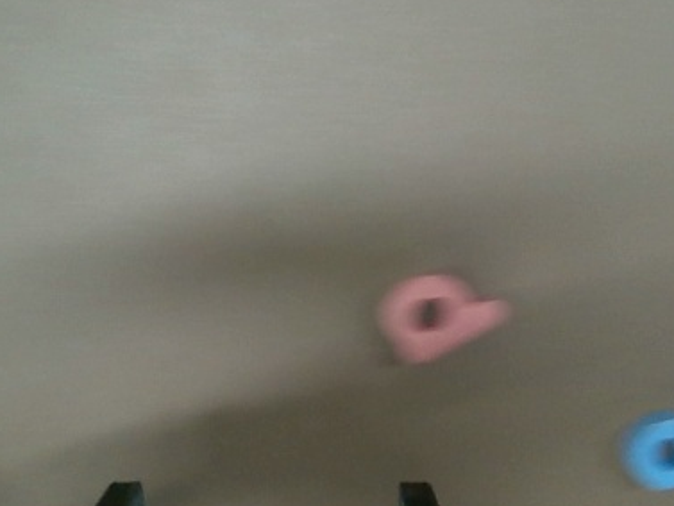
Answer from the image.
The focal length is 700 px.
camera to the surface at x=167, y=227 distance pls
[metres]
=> 0.209 m.
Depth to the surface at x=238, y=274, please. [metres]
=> 0.213 m.
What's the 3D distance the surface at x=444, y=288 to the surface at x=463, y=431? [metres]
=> 0.049 m.
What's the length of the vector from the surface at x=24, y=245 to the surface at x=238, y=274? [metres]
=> 0.065 m.
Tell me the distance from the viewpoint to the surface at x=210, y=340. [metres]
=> 0.215 m.
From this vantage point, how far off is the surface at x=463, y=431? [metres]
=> 0.228 m.
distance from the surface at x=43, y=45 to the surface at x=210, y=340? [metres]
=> 0.101 m.
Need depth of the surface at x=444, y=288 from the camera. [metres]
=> 0.218 m.
